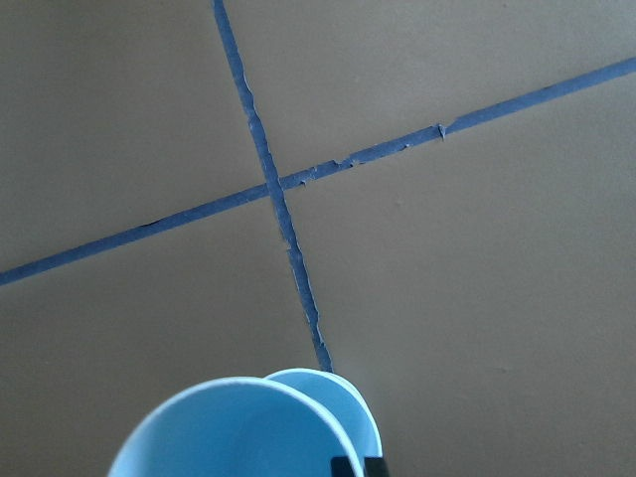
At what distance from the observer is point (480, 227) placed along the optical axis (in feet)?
1.015

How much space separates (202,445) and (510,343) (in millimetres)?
199

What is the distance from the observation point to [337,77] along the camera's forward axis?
0.343 m

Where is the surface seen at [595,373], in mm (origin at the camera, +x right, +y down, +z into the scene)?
(172, 85, 285)

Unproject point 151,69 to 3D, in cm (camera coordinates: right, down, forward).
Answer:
(-13.3, -13.3, 36.5)

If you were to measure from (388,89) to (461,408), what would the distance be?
0.736 ft

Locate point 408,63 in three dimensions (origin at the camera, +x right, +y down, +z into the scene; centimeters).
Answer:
(6.6, -12.7, 33.7)

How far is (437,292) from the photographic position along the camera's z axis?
0.306 meters

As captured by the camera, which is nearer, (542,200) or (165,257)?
(542,200)

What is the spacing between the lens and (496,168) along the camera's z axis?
0.315m

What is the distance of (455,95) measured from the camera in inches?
12.90

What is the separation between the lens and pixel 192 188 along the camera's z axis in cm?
34.3

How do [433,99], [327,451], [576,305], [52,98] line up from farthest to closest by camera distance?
[52,98] > [433,99] > [576,305] > [327,451]

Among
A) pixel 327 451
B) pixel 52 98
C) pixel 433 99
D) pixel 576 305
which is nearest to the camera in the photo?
pixel 327 451

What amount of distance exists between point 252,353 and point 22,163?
0.242 meters

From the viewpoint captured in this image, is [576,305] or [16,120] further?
[16,120]

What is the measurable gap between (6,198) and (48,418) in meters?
0.173

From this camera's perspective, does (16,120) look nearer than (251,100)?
No

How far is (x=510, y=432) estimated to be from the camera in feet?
0.936

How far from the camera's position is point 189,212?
0.340m

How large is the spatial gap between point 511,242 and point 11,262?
0.368 m

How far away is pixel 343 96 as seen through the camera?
339 millimetres

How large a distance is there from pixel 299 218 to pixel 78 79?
0.219 metres
